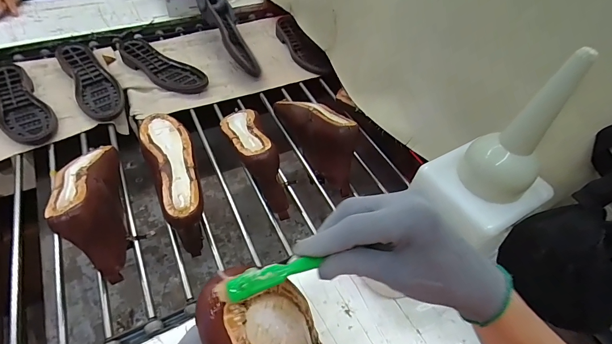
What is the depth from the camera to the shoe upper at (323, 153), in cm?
69.7
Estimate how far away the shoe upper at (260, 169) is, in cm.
64.6
